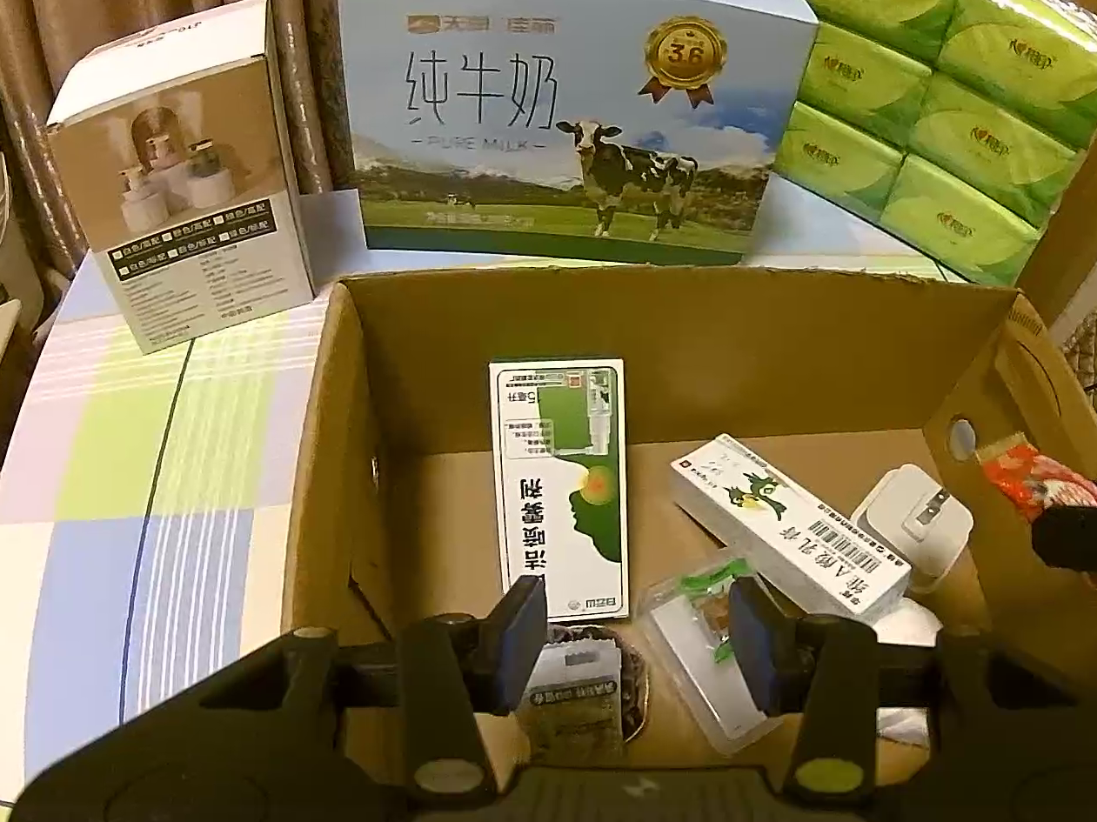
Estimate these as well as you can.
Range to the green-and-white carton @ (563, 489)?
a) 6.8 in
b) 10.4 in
b
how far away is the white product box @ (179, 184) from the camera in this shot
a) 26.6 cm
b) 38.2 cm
a
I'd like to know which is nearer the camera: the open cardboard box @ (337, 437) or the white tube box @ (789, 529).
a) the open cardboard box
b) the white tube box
a
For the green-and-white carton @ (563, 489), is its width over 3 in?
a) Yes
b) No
b
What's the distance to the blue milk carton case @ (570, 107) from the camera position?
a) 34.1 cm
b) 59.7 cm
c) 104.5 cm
a
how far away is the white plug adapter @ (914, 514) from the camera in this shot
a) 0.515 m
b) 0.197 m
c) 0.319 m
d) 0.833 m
c
